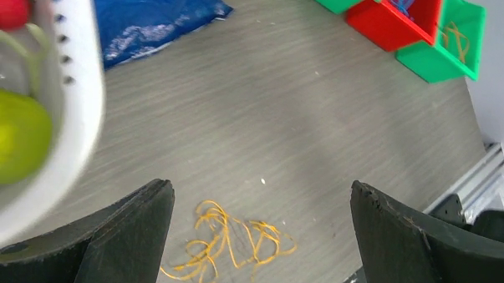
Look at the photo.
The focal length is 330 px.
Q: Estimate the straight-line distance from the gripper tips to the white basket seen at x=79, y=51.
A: 13.0 cm
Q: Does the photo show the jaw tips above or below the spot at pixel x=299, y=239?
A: above
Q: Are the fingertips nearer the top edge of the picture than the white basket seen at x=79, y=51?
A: no
